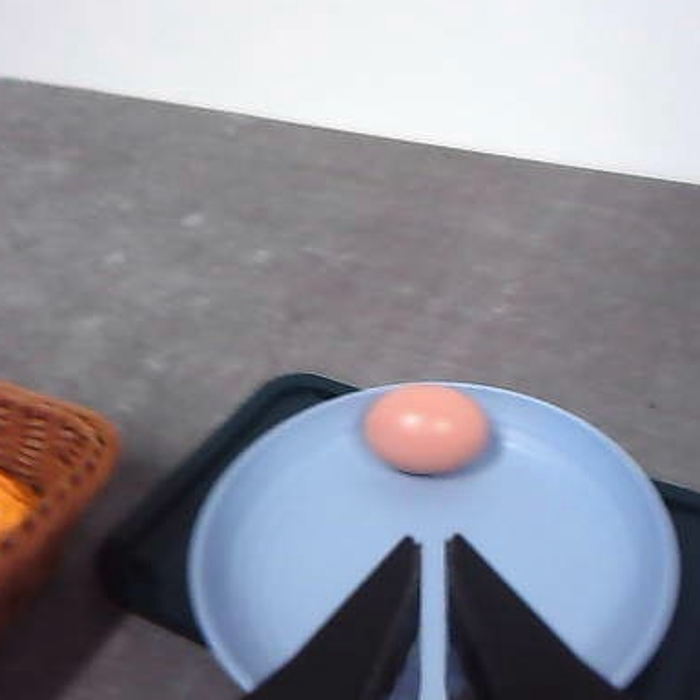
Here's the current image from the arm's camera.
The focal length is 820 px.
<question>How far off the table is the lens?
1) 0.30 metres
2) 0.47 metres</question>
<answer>1) 0.30 metres</answer>
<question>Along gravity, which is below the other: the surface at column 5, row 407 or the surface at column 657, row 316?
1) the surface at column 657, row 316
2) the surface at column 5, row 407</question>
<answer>1) the surface at column 657, row 316</answer>
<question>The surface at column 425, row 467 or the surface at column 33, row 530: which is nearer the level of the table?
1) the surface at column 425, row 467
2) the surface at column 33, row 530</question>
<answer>1) the surface at column 425, row 467</answer>
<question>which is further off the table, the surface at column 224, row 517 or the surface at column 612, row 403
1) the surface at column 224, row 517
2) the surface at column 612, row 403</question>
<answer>1) the surface at column 224, row 517</answer>
